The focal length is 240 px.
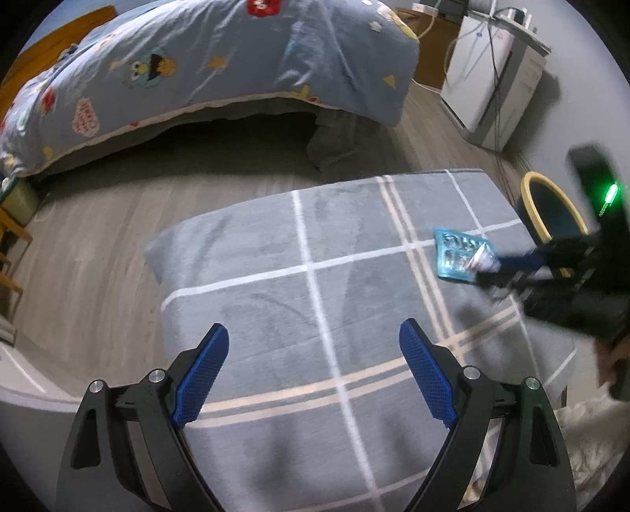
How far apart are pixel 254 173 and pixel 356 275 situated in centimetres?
50.1

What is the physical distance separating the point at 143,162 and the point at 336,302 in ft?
2.83

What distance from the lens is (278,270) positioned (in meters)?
0.25

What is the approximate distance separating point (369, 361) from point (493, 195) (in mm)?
338

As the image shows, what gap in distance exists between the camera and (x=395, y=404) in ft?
0.62

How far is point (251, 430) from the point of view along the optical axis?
0.17 m

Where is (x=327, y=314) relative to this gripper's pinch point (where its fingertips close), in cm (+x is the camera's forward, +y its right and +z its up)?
(9.7, 1.1, -1.7)

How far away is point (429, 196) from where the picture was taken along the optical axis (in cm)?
30.4

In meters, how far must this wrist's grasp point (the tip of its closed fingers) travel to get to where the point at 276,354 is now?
0.10

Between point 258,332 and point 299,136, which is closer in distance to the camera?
point 258,332

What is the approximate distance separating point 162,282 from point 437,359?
27.7 cm

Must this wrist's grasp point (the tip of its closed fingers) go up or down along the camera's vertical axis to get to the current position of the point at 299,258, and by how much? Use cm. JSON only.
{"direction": "up", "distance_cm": 3.7}

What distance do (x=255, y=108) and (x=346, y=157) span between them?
11.84 inches

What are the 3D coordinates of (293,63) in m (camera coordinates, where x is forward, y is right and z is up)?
(0.393, -0.048, 0.421)

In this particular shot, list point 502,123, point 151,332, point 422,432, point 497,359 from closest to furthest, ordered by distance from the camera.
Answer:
point 422,432 → point 497,359 → point 151,332 → point 502,123

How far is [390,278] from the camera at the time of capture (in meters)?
0.25

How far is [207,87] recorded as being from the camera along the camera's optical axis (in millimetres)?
432

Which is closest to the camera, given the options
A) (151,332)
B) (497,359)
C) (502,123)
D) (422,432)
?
(422,432)

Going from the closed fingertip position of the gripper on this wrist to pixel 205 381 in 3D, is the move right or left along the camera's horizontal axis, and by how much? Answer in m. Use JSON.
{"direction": "left", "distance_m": 0.044}

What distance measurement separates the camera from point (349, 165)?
65.4cm

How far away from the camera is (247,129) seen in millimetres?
730

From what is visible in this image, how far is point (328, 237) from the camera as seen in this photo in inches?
10.49

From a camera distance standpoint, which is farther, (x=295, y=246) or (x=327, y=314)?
(x=295, y=246)

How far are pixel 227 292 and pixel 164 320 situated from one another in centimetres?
8.1

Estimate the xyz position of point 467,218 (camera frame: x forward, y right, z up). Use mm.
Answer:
(291, 216, 59)

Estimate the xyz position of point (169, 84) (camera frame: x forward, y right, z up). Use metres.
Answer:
(0.408, -0.369, 0.444)

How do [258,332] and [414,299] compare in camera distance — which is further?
[414,299]
